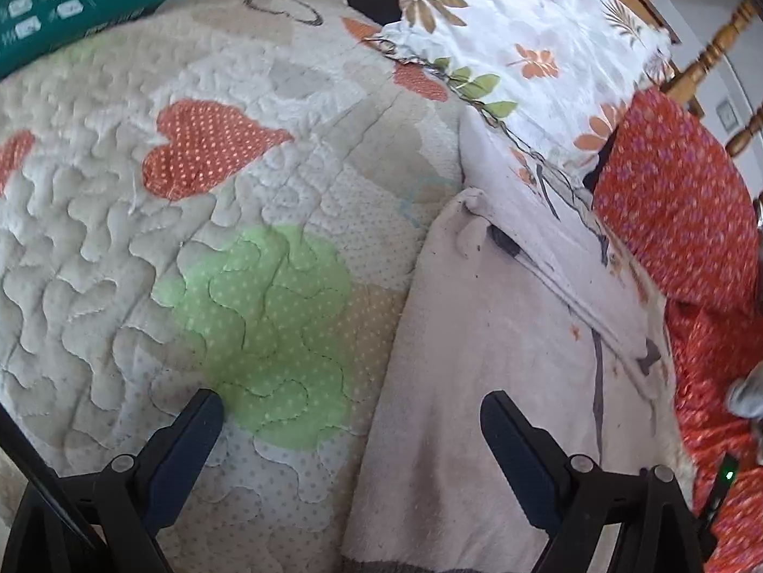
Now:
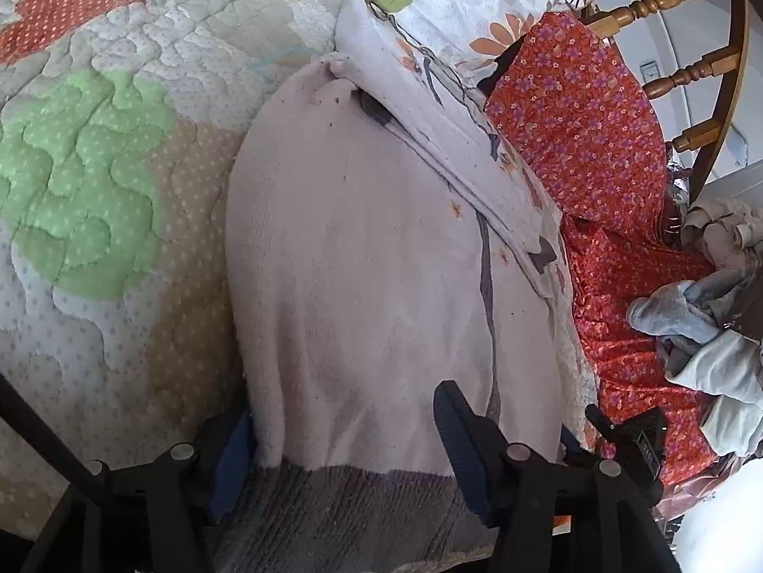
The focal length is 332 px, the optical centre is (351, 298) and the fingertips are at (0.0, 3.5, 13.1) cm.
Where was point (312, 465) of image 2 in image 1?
[441, 569]
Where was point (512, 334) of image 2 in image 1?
[617, 445]
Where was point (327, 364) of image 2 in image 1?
[469, 495]
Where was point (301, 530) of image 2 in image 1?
out of view
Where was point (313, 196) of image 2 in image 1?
[465, 349]
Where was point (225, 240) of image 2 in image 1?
[392, 393]
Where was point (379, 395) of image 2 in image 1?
[505, 515]
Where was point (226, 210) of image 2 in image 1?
[392, 364]
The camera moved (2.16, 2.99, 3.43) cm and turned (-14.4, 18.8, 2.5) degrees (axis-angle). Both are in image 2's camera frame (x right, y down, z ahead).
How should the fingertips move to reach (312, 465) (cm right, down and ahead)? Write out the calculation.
In image 1: (441, 569)
Lens distortion: too large to triangulate
Depth: about 11.9 cm
Right of the camera: about -1.5 cm
Down from the camera: about 6.6 cm
Offset = (right, down, depth) - fingertips = (-1.5, 6.6, 11.9) - (0.0, 3.5, 13.1) = (-1.5, 3.1, -1.2) cm
Between the fingers? no
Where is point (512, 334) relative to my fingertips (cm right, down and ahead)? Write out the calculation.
In image 1: (617, 445)
Lens distortion: too large to triangulate
Depth: about 27.8 cm
Right of the camera: about 14.8 cm
Down from the camera: about 3.2 cm
Offset = (right, down, depth) - fingertips = (14.8, 3.2, 27.8) - (0.0, 3.5, 13.1) = (14.8, -0.3, 14.7) cm
Between the fingers? no
